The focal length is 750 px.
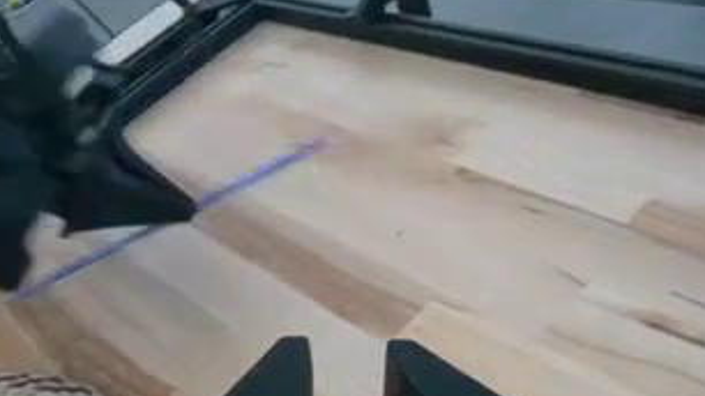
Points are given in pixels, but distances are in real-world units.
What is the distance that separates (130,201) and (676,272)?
29.9 centimetres

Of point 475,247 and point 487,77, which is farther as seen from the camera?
point 487,77

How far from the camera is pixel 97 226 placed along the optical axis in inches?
17.40

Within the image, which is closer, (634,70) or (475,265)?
(475,265)

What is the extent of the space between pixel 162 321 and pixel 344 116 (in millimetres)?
211

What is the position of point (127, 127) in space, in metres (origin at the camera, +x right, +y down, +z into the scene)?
(-0.205, -0.064, 0.665)

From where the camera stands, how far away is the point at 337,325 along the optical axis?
1.362ft

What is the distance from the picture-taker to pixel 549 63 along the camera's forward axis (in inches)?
20.48

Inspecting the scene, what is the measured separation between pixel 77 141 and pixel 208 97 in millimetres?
256

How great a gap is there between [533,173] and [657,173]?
68 mm

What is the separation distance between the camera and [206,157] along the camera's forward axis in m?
0.589

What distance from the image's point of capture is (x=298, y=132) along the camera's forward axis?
57.3 centimetres

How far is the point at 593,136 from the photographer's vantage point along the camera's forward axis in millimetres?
470

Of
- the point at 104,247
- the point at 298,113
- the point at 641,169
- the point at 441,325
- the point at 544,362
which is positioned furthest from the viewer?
the point at 298,113

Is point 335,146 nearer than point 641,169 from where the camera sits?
No

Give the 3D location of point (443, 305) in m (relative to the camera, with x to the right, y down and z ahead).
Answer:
(0.047, 0.058, 0.405)

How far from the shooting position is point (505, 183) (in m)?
0.463

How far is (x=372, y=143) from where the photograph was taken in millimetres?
534

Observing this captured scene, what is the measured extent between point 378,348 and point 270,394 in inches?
12.62

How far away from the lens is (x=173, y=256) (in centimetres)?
50.5

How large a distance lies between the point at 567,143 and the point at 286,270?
189 millimetres

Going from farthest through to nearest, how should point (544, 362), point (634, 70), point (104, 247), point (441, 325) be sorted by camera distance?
point (104, 247) → point (634, 70) → point (441, 325) → point (544, 362)

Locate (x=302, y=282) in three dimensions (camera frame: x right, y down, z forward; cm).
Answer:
(-3.1, 5.1, 45.0)
